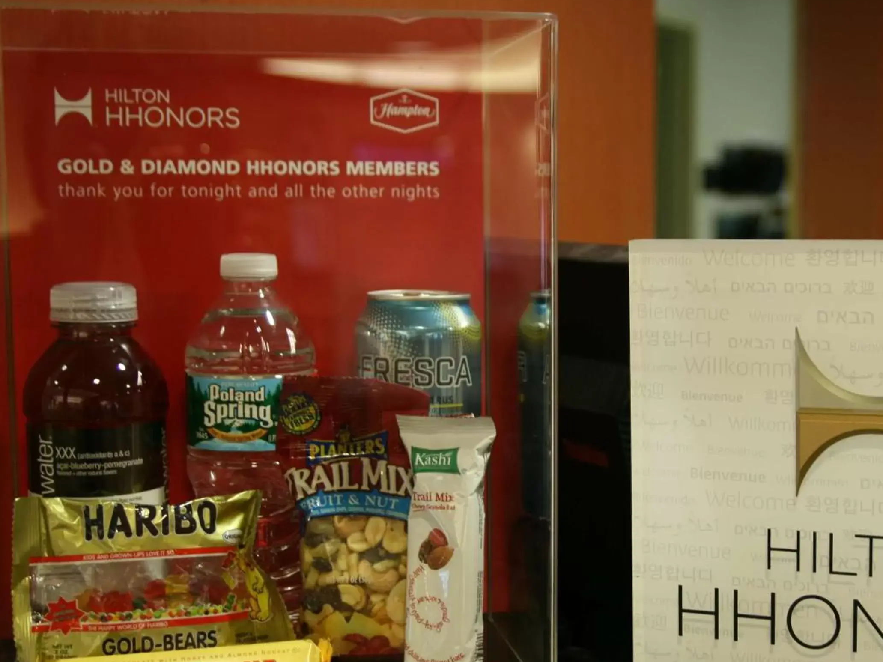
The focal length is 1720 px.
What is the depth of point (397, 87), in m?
0.987
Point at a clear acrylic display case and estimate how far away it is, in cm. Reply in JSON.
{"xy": [311, 198], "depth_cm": 99.0}
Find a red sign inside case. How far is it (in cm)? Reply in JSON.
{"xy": [216, 197], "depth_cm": 98.0}
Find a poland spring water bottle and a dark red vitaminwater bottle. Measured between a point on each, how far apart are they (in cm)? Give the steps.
Poland spring water bottle: pixel (246, 405), depth: about 92.6 cm
Dark red vitaminwater bottle: pixel (94, 402), depth: about 90.9 cm
Difference across the image: about 7.7 cm
Depth difference = 92.6 - 90.9 = 1.7 cm
Straight-line distance = sqrt(difference across the image^2 + depth difference^2) = sqrt(7.7^2 + 1.7^2) = 7.9 cm
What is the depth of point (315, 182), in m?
0.988
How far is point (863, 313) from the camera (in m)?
0.849
